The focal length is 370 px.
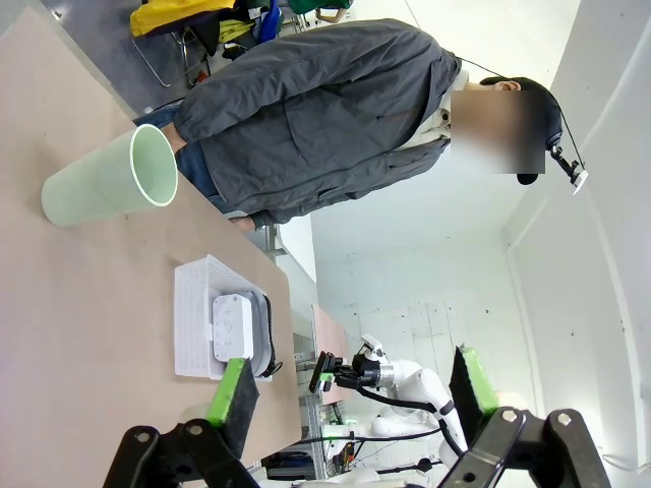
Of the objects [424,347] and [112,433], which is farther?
[424,347]

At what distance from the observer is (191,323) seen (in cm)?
57.7

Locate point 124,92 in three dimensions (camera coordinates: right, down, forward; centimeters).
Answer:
(-118.2, -96.4, 169.5)

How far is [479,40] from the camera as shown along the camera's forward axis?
2.146 metres

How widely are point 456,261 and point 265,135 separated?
344.1cm

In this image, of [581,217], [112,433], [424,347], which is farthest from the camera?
[424,347]

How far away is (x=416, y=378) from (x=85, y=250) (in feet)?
2.990

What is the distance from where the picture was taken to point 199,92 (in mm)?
611

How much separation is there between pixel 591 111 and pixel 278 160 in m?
2.363

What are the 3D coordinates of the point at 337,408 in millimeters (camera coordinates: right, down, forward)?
(28, 1034, 2460)

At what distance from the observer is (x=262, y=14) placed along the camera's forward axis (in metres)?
2.198

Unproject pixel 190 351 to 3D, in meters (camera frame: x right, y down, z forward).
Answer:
(-0.235, 0.147, 0.562)

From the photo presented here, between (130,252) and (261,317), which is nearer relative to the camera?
(130,252)

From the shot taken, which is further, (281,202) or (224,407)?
(281,202)

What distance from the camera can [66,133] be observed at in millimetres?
372

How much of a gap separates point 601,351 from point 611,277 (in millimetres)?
573

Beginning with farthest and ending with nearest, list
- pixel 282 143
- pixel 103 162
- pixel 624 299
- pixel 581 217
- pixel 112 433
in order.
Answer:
1. pixel 581 217
2. pixel 624 299
3. pixel 282 143
4. pixel 112 433
5. pixel 103 162

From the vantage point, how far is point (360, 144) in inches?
30.33

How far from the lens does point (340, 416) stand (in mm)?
2444

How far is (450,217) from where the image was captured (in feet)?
11.869

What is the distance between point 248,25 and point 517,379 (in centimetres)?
396.8

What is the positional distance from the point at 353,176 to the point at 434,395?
2.127ft

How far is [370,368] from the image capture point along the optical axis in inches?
38.82
